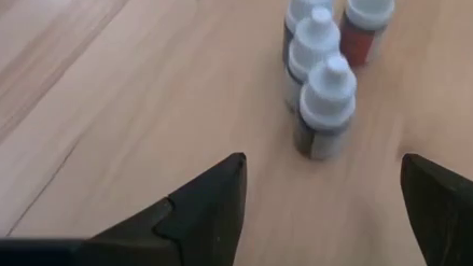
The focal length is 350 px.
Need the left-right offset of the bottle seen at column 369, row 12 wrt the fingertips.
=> 1.9 centimeters to the right
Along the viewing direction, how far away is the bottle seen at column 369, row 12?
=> ~12.6 centimeters
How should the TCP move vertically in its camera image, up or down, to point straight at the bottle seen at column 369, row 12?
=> Up
